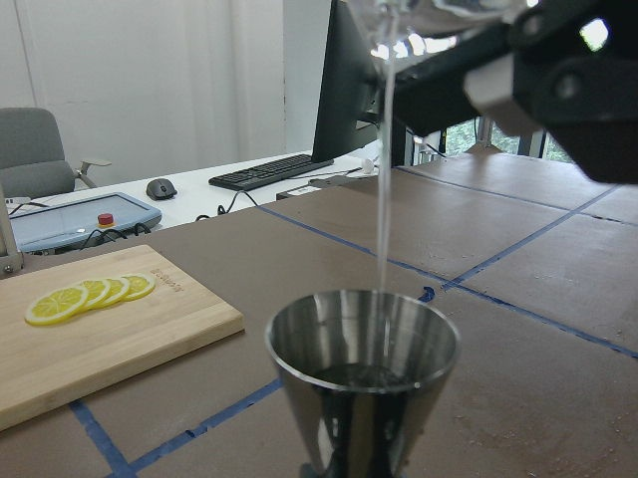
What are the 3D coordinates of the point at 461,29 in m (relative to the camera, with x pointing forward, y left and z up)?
(0.117, -0.036, 0.054)

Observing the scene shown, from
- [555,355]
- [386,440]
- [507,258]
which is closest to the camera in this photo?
[386,440]

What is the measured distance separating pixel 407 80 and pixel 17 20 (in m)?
2.54

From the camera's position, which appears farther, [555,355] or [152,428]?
[555,355]

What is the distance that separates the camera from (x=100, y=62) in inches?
92.18

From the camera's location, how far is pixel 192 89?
2.74 metres

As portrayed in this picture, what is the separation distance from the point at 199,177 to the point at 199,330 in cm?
105.6

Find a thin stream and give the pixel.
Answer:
[382, 190]

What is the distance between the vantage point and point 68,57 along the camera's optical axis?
7.328ft

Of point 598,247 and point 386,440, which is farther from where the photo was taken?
point 598,247

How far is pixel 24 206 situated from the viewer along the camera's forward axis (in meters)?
1.09

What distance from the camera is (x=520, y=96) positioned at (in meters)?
0.11

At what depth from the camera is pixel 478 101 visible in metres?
0.12

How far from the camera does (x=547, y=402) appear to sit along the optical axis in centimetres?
36.8

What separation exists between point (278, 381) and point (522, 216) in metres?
0.58

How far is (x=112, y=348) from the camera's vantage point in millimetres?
402

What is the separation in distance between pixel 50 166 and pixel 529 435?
2285 millimetres

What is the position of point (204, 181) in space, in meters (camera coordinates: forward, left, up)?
(1.368, 0.339, 0.177)
